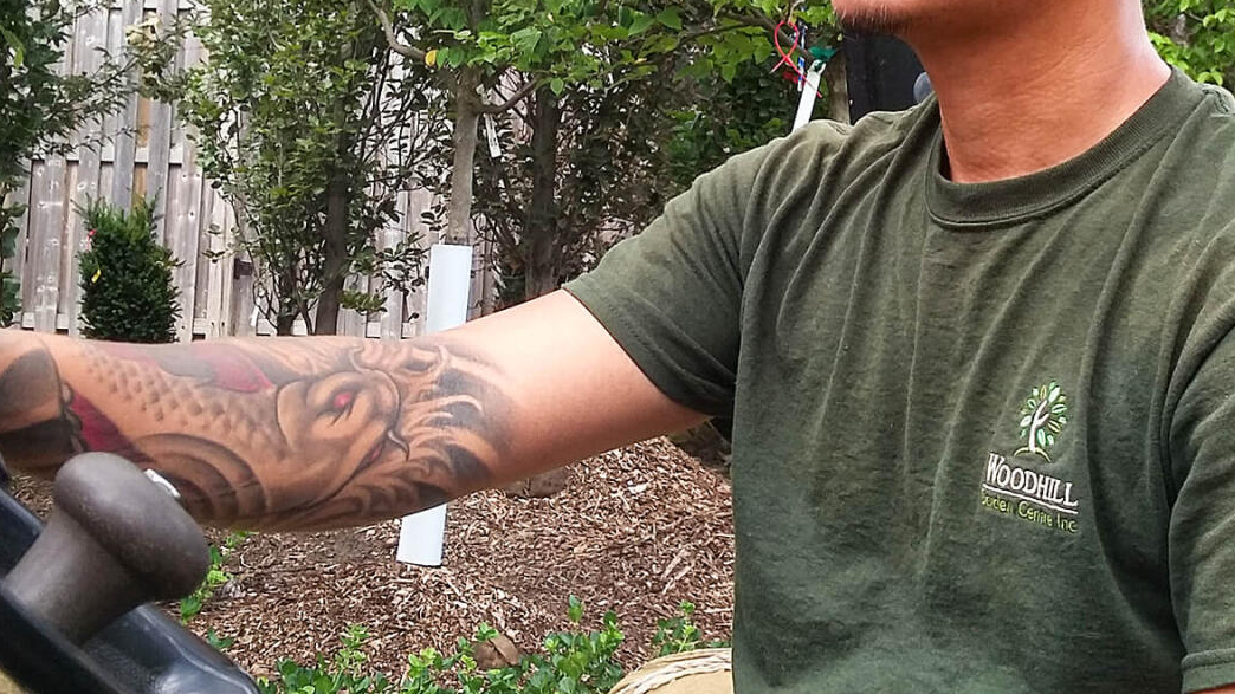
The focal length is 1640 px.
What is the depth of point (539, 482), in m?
6.242
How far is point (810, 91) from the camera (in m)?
4.598
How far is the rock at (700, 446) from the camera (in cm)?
721.9
